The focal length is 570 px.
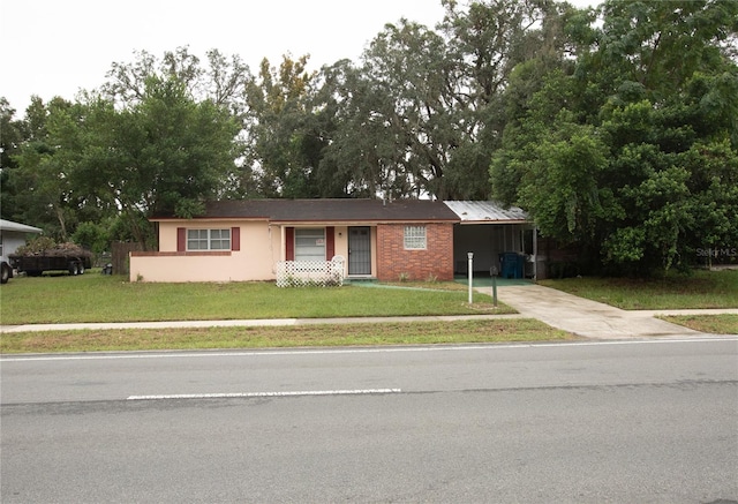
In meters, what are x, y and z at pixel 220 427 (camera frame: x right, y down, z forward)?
(-1.42, 1.68, 5.49)

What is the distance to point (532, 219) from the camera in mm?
20172

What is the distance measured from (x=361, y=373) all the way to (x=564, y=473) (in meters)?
3.95

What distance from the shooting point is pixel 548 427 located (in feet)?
17.5

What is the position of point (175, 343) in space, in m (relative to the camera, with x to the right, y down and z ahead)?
(-3.66, 1.73, 10.84)

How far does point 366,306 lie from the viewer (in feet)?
48.9

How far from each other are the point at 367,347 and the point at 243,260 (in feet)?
47.2

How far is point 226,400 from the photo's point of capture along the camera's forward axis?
648cm

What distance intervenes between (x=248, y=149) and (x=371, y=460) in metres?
34.9

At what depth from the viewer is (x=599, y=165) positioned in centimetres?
1608

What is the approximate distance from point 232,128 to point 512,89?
12527mm

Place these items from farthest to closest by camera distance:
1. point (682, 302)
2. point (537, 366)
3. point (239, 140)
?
point (239, 140), point (682, 302), point (537, 366)

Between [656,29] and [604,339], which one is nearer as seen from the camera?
[604,339]

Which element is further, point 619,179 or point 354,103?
point 354,103

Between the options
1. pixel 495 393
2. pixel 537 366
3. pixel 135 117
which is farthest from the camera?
pixel 135 117

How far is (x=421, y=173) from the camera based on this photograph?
108 feet

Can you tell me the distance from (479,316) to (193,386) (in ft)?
26.6

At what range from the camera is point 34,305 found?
53.4ft

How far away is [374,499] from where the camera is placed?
3867 millimetres

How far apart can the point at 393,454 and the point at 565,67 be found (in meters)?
22.2

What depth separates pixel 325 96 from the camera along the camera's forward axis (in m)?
31.4

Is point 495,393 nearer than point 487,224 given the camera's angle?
Yes

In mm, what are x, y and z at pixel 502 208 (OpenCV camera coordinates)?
(5863, -1929, 25172)
